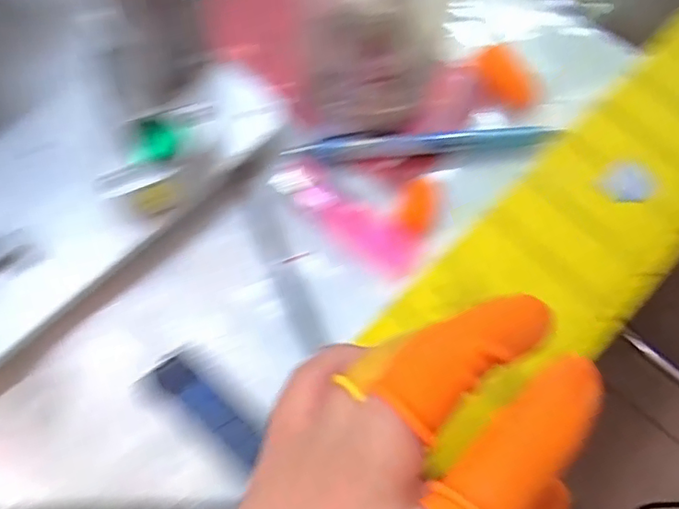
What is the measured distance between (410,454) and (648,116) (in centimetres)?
28.4

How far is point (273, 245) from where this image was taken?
27.5cm

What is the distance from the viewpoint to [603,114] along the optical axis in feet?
1.046

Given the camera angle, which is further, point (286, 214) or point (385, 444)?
point (286, 214)

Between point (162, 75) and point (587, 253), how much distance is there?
0.225m

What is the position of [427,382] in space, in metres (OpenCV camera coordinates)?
(0.019, 0.028, 0.123)

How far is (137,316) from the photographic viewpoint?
253 mm

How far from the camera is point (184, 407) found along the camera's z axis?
0.238m

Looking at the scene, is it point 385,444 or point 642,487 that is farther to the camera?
point 642,487

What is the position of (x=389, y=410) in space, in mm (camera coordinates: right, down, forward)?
(11, 34, 123)

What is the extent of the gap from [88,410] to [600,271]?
0.804ft

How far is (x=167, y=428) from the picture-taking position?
0.768 feet

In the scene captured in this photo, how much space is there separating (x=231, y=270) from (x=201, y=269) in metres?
0.014

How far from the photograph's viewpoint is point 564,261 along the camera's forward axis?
0.274m

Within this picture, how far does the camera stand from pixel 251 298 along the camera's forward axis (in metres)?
0.266

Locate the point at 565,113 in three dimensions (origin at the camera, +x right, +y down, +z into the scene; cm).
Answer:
(12.8, -8.0, 31.9)

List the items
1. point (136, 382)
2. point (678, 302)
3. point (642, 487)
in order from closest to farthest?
point (136, 382)
point (642, 487)
point (678, 302)

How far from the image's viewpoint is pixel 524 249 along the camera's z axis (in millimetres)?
275

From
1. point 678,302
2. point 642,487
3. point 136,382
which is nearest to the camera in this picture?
point 136,382

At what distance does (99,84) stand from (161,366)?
137mm

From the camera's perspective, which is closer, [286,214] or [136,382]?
[136,382]

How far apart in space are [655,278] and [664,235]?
1.06 inches

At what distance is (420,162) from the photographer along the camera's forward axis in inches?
11.92
